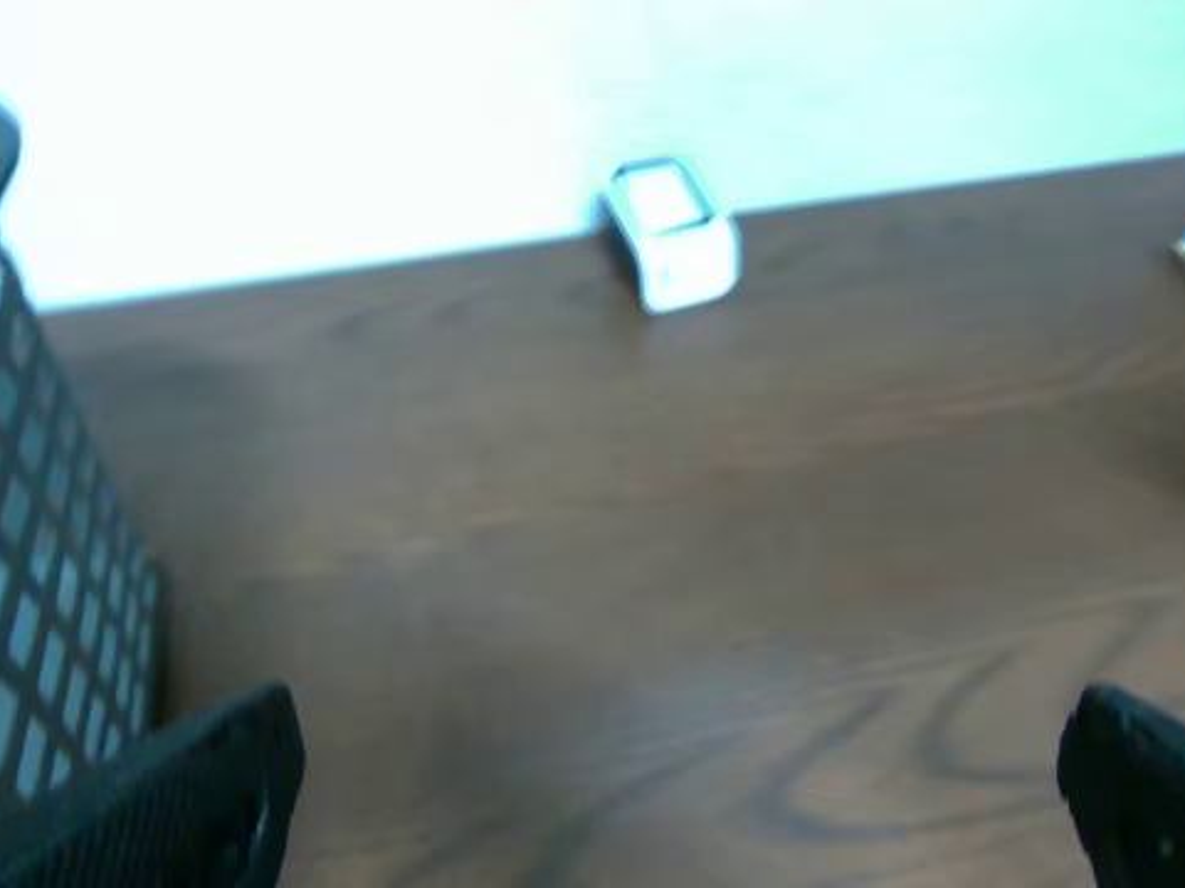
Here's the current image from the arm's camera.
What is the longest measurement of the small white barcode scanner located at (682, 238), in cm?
~13.0 cm.

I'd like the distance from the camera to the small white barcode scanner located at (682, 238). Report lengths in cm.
~66.3 cm.

